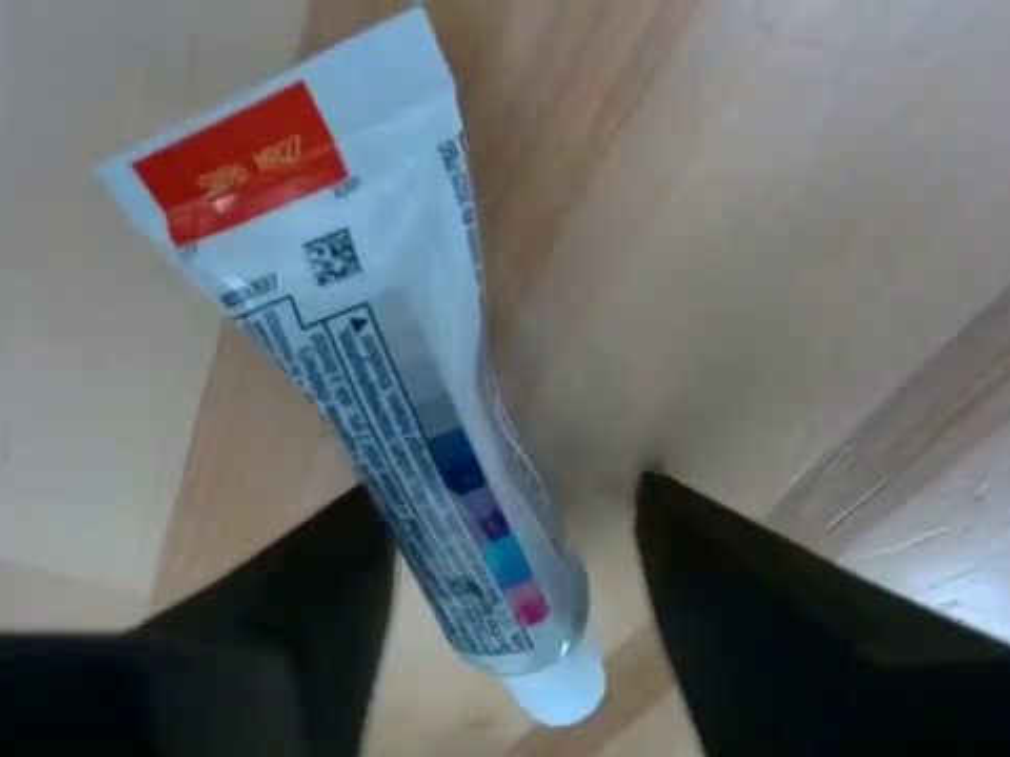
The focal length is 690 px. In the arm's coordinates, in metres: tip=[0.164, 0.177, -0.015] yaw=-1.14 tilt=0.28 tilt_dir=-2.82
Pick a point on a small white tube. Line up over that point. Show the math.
Small white tube: pixel (392, 400)
Where the gripper would land: (519, 499)
Error right in the image: about -0.016 m
Error up in the image: about 0.036 m
Image right, in the arm's axes = (cos(yaw), sin(yaw)) = (cos(-1.14), sin(-1.14)) = (0.418, -0.909)
Image up, in the arm's axes = (-sin(yaw), cos(yaw)) = (0.909, 0.418)
Move = error right * image right + error up * image up = -0.016 * (0.418, -0.909) + 0.036 * (0.909, 0.418) = (0.026, 0.030) m
Target = tip + move = (0.164, 0.177) + (0.026, 0.030) = (0.190, 0.207) m
Length of the move = sqrt(0.026^2 + 0.030^2) = 0.040 m
Already lined up (within 0.02 m)? 0.040 >= 0.02, so no
